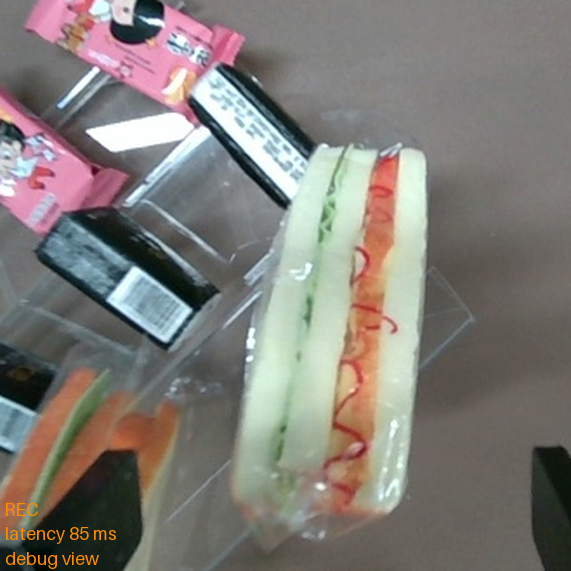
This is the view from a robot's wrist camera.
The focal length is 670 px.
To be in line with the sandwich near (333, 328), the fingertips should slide 0.007 metres left.
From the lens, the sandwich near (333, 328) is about 0.219 metres away.
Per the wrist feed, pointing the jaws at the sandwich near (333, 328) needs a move up.
